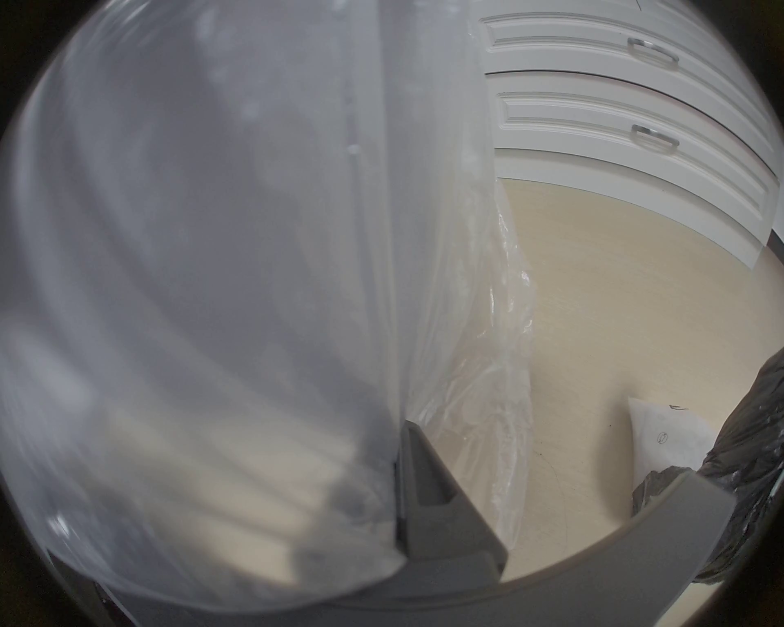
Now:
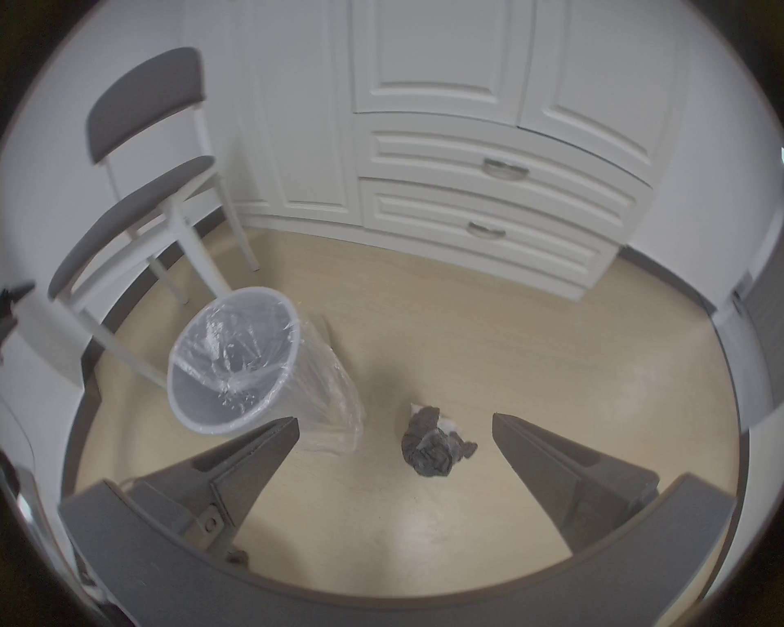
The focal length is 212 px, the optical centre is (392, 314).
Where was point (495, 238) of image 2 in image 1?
[665, 151]
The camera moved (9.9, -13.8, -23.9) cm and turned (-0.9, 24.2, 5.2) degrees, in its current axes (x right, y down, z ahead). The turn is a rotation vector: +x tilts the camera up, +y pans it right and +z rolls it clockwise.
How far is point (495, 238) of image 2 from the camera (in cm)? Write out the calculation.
In image 1: (665, 151)
Lens distortion: too large to triangulate
Depth by eye ≈ 56.3 cm
